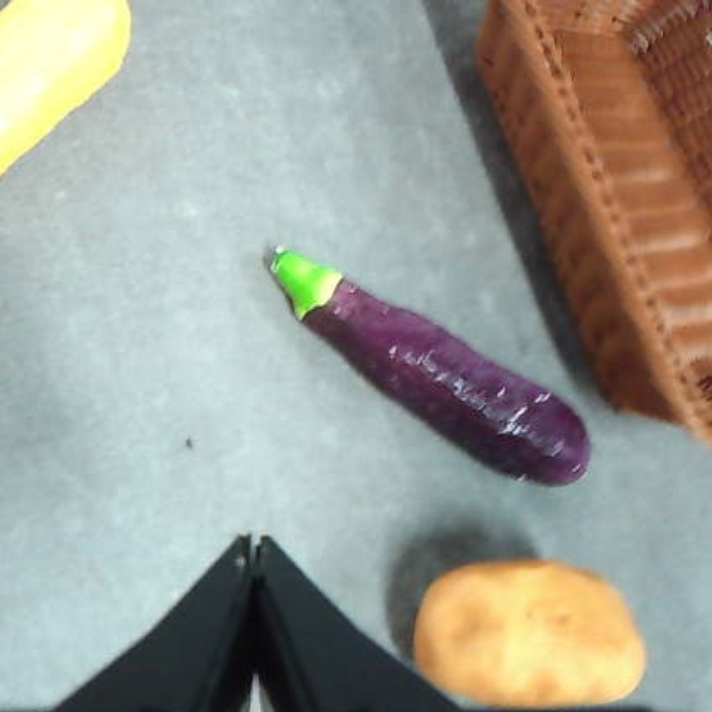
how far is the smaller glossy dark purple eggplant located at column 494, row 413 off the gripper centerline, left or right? 102 mm to the right
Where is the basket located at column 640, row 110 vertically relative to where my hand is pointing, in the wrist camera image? 76 mm up
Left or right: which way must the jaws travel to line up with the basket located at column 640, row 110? Right
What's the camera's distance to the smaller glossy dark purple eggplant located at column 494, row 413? 326 mm
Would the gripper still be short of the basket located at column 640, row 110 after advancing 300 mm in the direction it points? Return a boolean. True
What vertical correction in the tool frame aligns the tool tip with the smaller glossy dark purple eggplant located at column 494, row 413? 45 mm down
